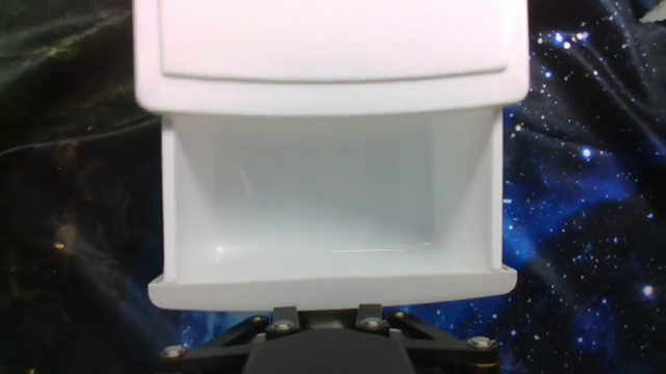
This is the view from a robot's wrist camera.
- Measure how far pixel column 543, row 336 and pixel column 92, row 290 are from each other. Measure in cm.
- ~38.9 cm
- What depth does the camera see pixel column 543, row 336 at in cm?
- ~42.2 cm
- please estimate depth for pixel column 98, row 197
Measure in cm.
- ~38.0 cm
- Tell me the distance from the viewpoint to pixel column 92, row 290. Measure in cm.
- ~38.3 cm
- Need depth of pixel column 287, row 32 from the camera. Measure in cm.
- ~19.8 cm
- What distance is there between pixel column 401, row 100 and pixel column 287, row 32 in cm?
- ~5.7 cm
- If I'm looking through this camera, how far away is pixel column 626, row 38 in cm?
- ~42.1 cm
